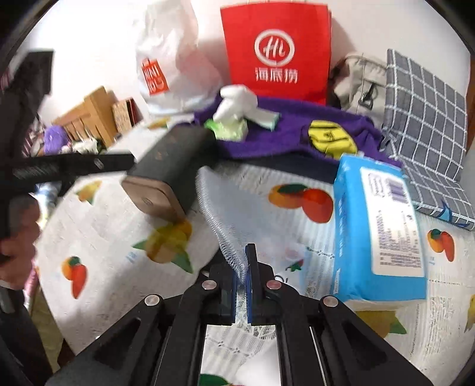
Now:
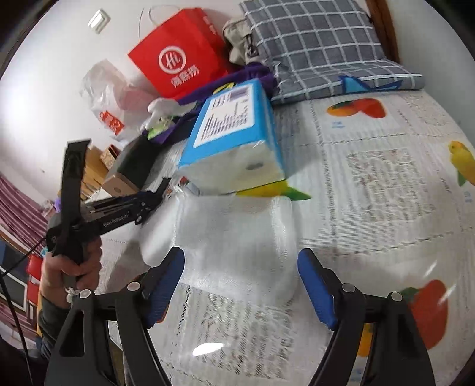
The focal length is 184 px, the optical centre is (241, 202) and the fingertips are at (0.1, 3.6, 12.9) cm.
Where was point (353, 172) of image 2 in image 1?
[430, 316]
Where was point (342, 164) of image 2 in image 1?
[427, 306]
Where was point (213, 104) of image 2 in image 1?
[370, 184]
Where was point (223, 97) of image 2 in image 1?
[379, 180]
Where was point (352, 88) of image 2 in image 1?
[443, 217]
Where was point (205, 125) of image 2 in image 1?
[377, 233]
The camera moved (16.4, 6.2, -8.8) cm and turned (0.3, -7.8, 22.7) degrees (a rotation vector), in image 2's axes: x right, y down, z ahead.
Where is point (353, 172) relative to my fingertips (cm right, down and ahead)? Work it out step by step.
In image 1: (430, 316)
Lens distortion: too large to triangulate
Depth by eye ≈ 14.2 cm
Right of the camera ≈ 10.2 cm
Down from the camera ≈ -2.7 cm
From the fingertips = (right, down, depth) - fingertips = (10.2, -2.7, 14.2) - (0.1, 3.6, 12.9) = (10.1, -6.3, 1.3) cm
Between the fingers? no
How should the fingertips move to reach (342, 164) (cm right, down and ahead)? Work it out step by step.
In image 1: (427, 306)
Lens distortion: too large to triangulate
Depth by eye ≈ 15.2 cm
Right of the camera ≈ 9.5 cm
Down from the camera ≈ -3.5 cm
From the fingertips = (right, down, depth) - fingertips = (9.5, -3.5, 15.2) - (0.1, 3.6, 12.9) = (9.4, -7.1, 2.3) cm
Between the fingers? no
